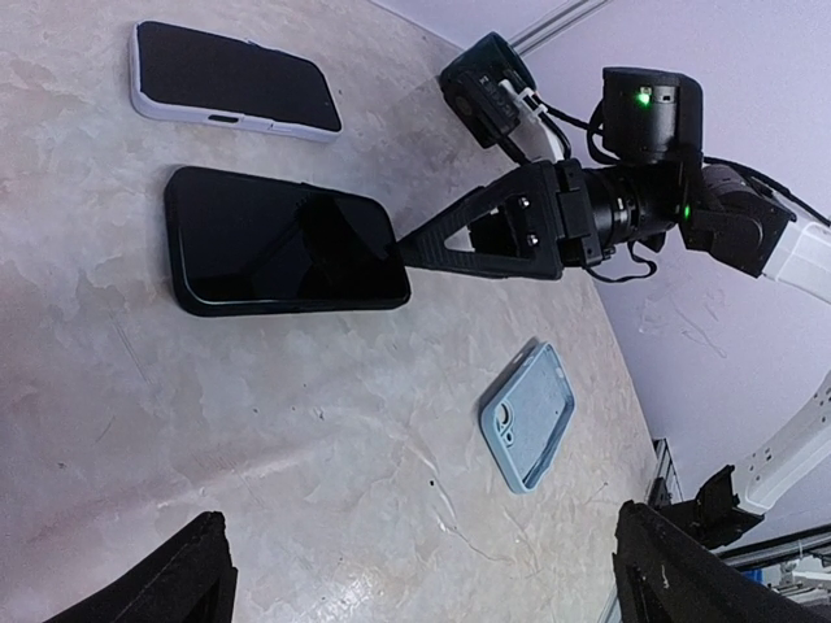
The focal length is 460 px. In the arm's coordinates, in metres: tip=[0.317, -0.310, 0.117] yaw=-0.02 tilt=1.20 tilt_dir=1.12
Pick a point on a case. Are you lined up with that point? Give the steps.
Case: pixel (526, 418)
Going straight down, the gripper lands at: (223, 540)
Error right in the image ~ 0.237 m
Error up in the image ~ 0.109 m
Image right, in the arm's axes = (cos(yaw), sin(yaw)) = (cos(-0.02), sin(-0.02)) = (1.000, -0.020)
Image up, in the arm's axes = (-sin(yaw), cos(yaw)) = (0.020, 1.000)
Move = error right * image right + error up * image up = 0.237 * (1.000, -0.020) + 0.109 * (0.020, 1.000) = (0.239, 0.104) m
Target = tip + move = (0.317, -0.310) + (0.239, 0.104) = (0.556, -0.206) m
Length of the move = sqrt(0.239**2 + 0.104**2) = 0.261 m
Lined up (within 0.02 m)? 0.261 >= 0.02, so no
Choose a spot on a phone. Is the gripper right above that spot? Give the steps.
Phone: pixel (198, 77)
Going straight down, the gripper lands at: (223, 540)
Error right in the image ~ -0.080 m
Error up in the image ~ 0.221 m
Image right, in the arm's axes = (cos(yaw), sin(yaw)) = (cos(-0.02), sin(-0.02)) = (1.000, -0.020)
Image up, in the arm's axes = (-sin(yaw), cos(yaw)) = (0.020, 1.000)
Move = error right * image right + error up * image up = -0.080 * (1.000, -0.020) + 0.221 * (0.020, 1.000) = (-0.076, 0.223) m
Target = tip + move = (0.317, -0.310) + (-0.076, 0.223) = (0.241, -0.087) m
Length of the move = sqrt((-0.076)**2 + 0.223**2) = 0.236 m
Lined up (within 0.02 m)? 0.236 >= 0.02, so no
